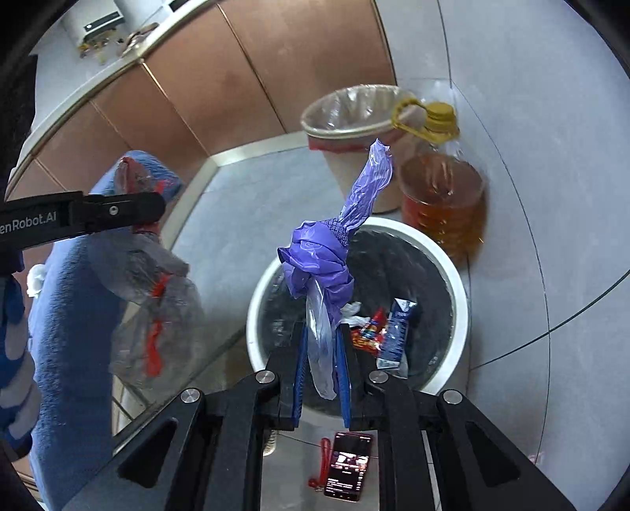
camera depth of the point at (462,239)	38.8 cm
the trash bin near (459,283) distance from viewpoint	21.8 cm
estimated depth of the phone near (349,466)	34.5 cm
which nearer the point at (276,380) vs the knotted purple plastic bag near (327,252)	The point at (276,380)
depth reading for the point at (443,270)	23.5 cm
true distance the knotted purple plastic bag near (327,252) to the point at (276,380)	5.5 cm
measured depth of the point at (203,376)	53.5 cm
